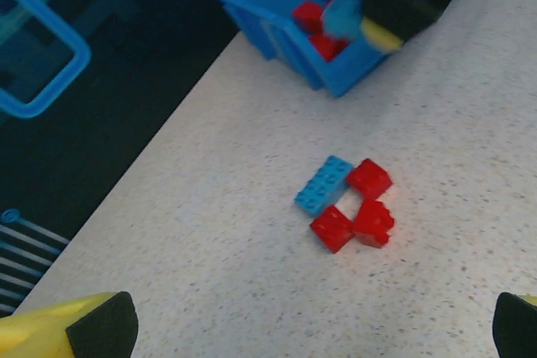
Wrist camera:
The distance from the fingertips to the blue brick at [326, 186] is 28.1 centimetres.
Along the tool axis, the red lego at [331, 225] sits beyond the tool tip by 21.9 centimetres.
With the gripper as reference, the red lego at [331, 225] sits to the right.
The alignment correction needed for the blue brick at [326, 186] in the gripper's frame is 1.2 centimetres to the right and 10.6 centimetres down.
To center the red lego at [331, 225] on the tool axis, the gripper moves 1.5 centimetres to the right and 12.4 centimetres down.
